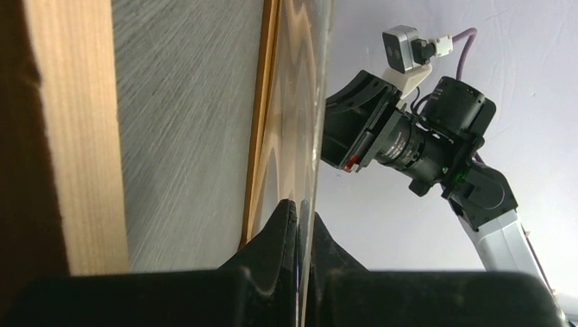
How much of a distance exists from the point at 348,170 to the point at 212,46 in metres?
0.25

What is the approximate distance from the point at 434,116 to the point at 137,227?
37.3 centimetres

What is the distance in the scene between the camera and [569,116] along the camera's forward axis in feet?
1.78

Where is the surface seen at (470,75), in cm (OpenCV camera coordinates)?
(26.2, -12.7, 52.0)

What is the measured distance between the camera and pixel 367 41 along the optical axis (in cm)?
50.7

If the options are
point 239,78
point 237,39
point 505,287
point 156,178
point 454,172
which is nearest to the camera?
point 505,287

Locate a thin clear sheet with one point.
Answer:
(300, 71)

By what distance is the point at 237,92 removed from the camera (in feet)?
0.86

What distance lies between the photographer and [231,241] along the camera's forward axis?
0.36m

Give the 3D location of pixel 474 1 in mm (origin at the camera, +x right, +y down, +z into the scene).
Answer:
(236, -206, 457)

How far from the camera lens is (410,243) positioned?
0.78m

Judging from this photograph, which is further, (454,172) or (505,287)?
(454,172)

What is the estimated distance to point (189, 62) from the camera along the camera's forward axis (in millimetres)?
147

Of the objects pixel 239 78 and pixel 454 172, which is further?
pixel 454 172

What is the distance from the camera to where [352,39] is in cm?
50.8

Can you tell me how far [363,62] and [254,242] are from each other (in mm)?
472

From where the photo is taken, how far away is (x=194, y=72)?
15.6 cm

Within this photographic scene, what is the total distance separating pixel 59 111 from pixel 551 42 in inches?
23.56
